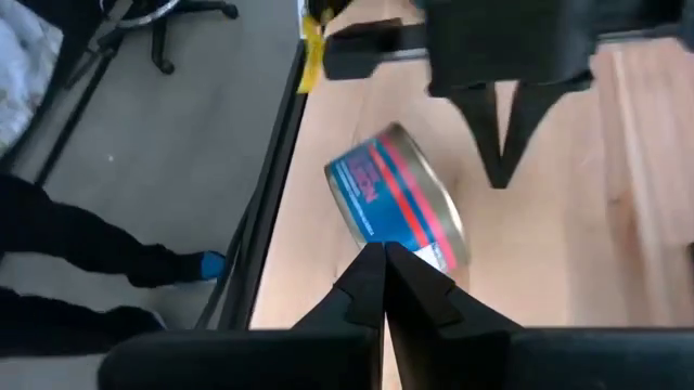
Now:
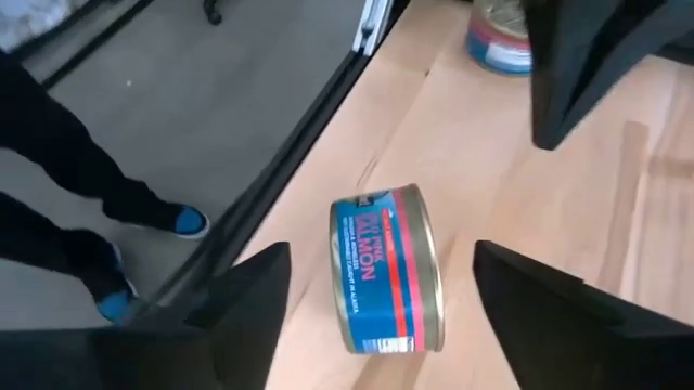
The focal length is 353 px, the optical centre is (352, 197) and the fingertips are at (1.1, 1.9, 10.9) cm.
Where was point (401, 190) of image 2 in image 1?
[384, 130]
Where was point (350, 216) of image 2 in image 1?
[341, 161]
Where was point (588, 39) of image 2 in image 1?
out of view
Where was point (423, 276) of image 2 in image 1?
[426, 189]
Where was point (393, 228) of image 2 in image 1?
[379, 151]
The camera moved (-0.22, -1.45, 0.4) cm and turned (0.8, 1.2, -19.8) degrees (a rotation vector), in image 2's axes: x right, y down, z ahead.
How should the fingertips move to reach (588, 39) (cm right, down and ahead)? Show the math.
Match in image 1: out of view, so can't triangulate
Estimated depth ≈ 14.8 cm
Right of the camera = (x − centre x) × depth ÷ focal length = (588 − 352) × 14.8 ÷ 353 = 9.9 cm
Down from the camera = (y − centre y) × depth ÷ focal length = (39 − 197) × 14.8 ÷ 353 = -6.6 cm
From the fingertips = (right, down, depth) − fingertips = (9.9, -6.6, 14.8) − (1.1, 1.9, 10.9) = (8.8, -8.5, 3.9) cm
Between the fingers? no
